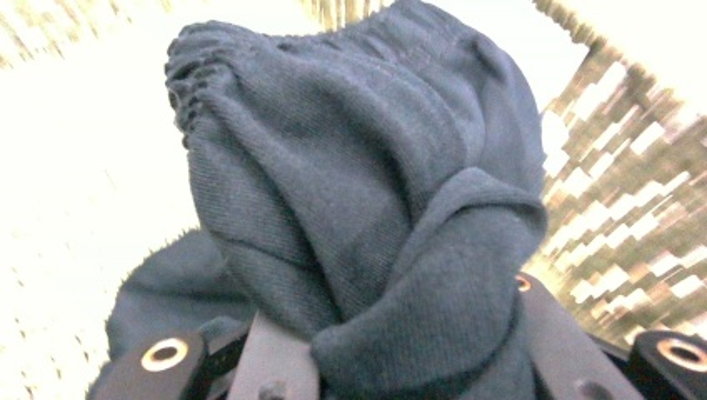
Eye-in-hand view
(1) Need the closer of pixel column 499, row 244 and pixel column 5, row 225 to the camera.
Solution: Pixel column 499, row 244, by the look of it.
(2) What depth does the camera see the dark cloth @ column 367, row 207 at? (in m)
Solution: The dark cloth @ column 367, row 207 sits about 0.073 m away.
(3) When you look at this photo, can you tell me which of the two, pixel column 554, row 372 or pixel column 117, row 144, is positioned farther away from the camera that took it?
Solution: Pixel column 117, row 144 is further away.
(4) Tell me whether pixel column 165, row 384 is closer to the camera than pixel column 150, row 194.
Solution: Yes
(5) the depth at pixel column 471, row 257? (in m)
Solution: It's about 0.061 m away.
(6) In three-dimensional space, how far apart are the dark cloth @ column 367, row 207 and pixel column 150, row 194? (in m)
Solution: ~0.159 m
